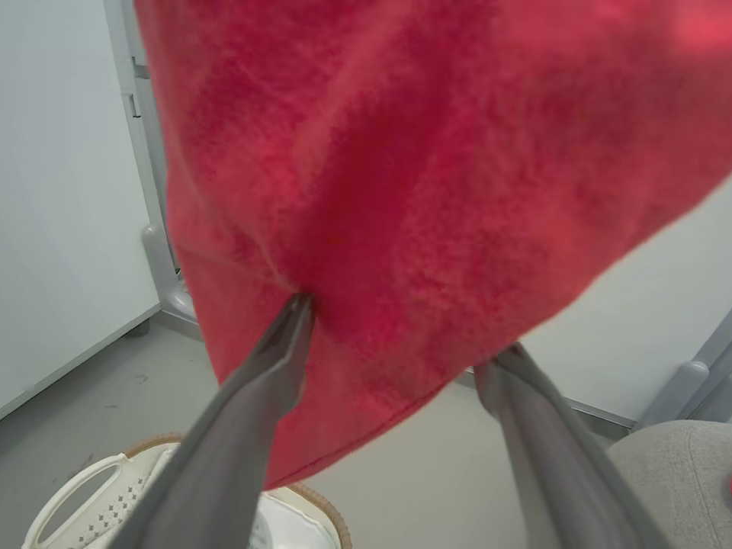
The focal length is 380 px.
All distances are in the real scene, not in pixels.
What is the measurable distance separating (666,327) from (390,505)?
0.500m

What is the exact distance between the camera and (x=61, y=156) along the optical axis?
51.0 centimetres

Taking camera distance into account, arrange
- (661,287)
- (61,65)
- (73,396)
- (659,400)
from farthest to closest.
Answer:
(73,396), (659,400), (661,287), (61,65)

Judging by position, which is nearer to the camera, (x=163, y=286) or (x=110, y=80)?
(x=110, y=80)

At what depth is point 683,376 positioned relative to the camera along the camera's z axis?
559 mm

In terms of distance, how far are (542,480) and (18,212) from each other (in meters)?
0.653

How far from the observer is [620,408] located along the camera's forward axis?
2.101 ft

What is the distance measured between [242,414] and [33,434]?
77.4cm

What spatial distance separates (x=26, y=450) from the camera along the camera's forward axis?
22.53 inches

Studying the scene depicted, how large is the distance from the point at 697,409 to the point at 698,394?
31 millimetres

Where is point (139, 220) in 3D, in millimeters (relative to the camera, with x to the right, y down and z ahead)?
(-398, -95, 660)

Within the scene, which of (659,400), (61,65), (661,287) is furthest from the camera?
(659,400)

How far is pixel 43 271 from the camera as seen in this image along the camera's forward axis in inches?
21.10

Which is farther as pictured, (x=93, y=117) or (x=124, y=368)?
(x=124, y=368)

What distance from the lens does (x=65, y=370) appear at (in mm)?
610

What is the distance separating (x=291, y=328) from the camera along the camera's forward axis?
9.5cm

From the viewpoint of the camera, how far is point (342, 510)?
0.546 m

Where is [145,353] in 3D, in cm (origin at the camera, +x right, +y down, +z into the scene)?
(-44.9, 16.1, 76.4)

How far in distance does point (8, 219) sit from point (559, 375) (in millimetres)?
865

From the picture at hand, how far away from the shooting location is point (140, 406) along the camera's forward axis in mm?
661

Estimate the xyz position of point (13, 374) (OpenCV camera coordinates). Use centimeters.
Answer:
(-51.5, 14.5, 53.5)

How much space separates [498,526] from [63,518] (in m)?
0.559
